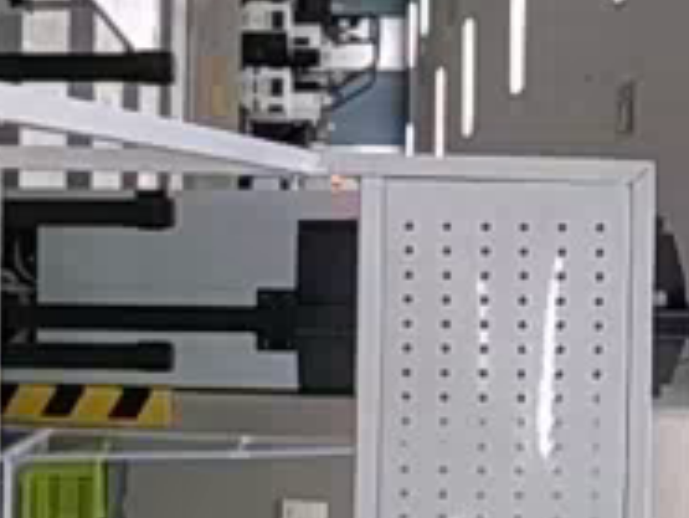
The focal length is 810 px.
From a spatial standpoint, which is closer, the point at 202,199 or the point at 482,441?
the point at 482,441

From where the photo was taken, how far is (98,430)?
214.3 cm

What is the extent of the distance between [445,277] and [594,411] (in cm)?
13.4

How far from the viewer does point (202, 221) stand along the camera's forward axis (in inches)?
88.00

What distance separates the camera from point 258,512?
2205 mm

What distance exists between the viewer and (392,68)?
7.785m

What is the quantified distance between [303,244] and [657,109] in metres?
2.752

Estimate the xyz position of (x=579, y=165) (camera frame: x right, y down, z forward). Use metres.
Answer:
(0.155, -0.062, 0.550)

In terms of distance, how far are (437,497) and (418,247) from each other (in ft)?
0.545

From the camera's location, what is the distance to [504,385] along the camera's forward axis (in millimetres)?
545

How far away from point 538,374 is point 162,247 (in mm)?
1797

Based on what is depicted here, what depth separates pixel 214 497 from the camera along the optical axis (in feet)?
7.244

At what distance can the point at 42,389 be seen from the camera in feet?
7.169

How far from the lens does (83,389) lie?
2214 mm

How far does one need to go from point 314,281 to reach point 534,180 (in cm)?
95.6

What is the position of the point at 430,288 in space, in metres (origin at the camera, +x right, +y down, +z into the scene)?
(0.056, 0.020, 0.542)

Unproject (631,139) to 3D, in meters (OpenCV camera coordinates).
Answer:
(1.392, -0.583, 4.047)

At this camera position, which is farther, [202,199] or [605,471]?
[202,199]

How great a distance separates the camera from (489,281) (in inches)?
21.48

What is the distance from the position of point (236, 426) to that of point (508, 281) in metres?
1.793
